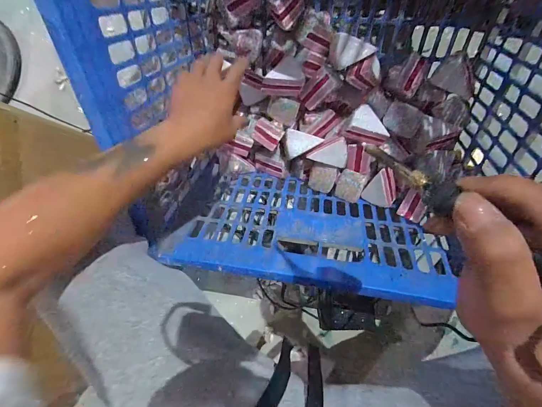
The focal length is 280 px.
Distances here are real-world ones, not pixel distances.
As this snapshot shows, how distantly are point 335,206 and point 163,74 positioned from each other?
42.2 centimetres

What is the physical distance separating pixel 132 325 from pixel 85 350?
0.174ft

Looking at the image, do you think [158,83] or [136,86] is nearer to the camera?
[136,86]

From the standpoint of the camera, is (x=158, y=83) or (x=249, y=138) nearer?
(x=158, y=83)

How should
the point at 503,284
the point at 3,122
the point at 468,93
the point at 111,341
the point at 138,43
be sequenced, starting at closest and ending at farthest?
1. the point at 503,284
2. the point at 111,341
3. the point at 138,43
4. the point at 3,122
5. the point at 468,93

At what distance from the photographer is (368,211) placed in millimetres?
615

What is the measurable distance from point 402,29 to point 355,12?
0.101 m

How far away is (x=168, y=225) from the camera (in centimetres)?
53.9

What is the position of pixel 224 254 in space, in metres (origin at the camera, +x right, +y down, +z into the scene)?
(-0.086, 0.095, 0.524)

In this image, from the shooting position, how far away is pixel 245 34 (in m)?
0.588

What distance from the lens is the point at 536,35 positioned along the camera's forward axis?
43.1 centimetres

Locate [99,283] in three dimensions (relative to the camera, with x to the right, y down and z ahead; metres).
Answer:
(-0.197, 0.091, 0.324)

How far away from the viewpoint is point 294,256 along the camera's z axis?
51.0cm

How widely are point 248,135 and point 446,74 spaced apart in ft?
1.413

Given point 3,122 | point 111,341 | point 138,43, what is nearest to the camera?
point 111,341

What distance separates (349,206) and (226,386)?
42.1cm

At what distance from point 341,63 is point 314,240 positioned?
1.191 feet

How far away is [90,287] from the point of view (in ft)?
1.046

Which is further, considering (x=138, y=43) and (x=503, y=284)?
(x=138, y=43)

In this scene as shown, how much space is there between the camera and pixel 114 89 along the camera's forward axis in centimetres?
37.4

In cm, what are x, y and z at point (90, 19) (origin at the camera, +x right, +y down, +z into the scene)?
(-21.0, -21.4, 32.8)

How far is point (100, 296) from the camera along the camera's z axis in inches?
12.64

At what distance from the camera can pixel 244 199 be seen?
635mm
